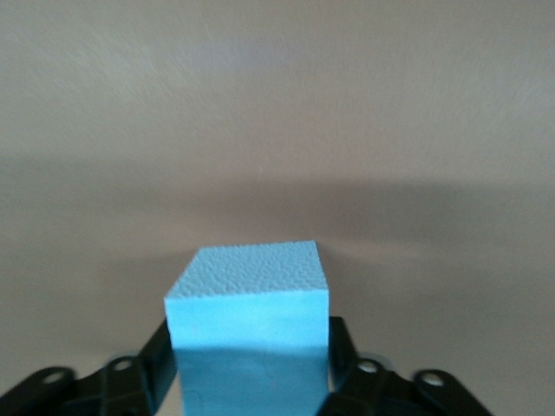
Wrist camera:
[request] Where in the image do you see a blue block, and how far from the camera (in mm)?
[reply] (249, 316), 121 millimeters
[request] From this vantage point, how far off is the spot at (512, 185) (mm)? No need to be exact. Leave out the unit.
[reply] 168
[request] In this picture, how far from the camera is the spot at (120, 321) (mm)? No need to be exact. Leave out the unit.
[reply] 183
